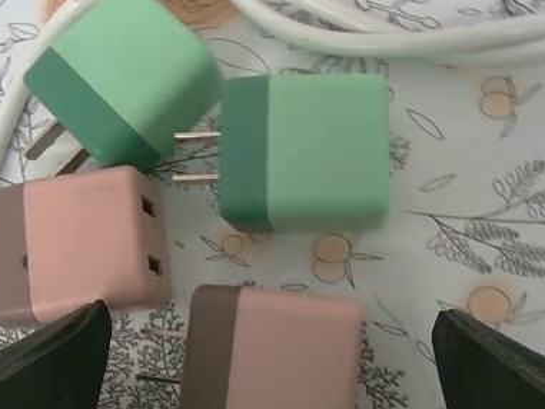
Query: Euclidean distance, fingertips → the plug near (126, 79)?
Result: About 7.9cm
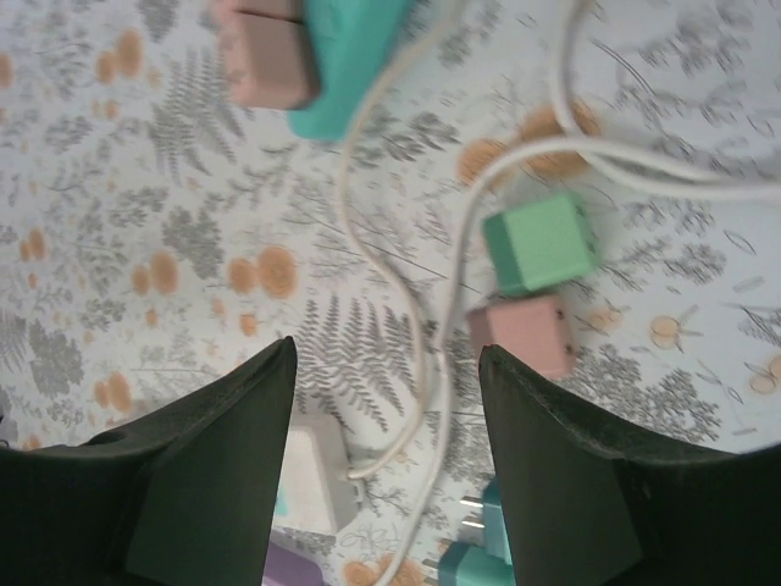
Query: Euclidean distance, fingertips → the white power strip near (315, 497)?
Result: About 22.1cm
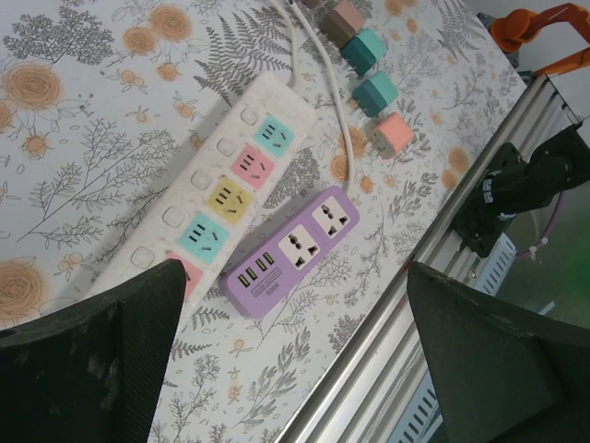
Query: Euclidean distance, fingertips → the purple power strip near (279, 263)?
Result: About 19.2cm
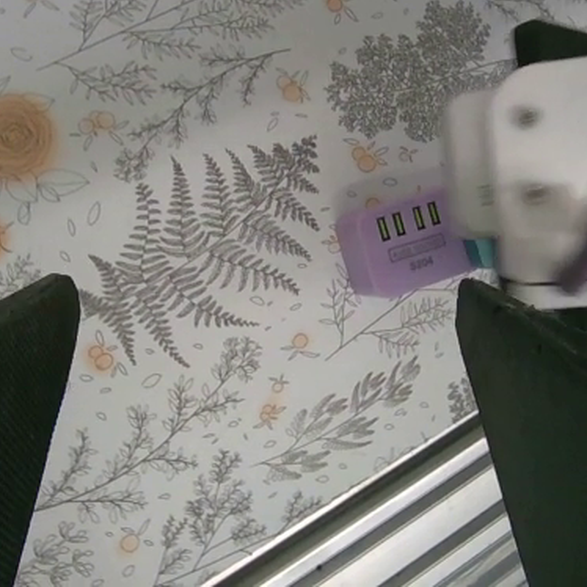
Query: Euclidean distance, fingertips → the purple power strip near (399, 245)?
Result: About 19.4cm
